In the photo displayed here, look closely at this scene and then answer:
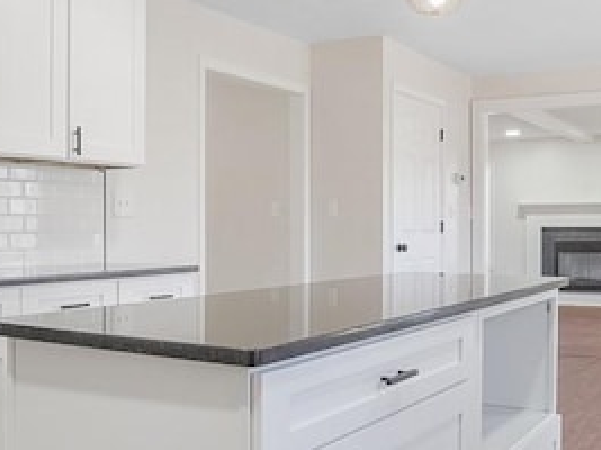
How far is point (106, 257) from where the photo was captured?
402 cm

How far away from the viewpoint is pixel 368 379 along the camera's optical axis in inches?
62.0

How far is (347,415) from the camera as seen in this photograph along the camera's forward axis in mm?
1507

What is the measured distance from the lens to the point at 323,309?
1748 millimetres

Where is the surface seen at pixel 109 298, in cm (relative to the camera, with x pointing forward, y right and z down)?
(330, -79, 31)

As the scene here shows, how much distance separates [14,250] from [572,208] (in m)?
8.45

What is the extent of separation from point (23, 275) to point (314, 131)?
111 inches

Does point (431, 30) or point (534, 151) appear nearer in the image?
point (431, 30)

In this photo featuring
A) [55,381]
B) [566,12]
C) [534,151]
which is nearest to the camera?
[55,381]

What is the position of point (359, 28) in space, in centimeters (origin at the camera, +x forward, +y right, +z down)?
(497, 41, -132)

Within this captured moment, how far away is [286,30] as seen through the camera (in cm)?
508

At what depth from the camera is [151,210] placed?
14.0 feet

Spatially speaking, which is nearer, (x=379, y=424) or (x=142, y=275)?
(x=379, y=424)

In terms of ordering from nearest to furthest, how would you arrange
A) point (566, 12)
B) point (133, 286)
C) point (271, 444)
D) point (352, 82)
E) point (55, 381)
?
point (271, 444), point (55, 381), point (133, 286), point (566, 12), point (352, 82)

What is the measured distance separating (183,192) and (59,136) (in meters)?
1.12

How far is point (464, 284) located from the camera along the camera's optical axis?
2.36 m

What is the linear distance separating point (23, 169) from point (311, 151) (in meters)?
2.26

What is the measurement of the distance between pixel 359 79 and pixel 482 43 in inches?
36.5

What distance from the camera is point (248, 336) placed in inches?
53.9

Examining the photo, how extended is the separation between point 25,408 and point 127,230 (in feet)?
8.53

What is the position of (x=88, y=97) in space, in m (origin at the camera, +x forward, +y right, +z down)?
(3.52, -0.93, -0.57)

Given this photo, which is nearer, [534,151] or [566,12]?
[566,12]

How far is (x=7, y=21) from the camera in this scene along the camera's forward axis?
3.18 m
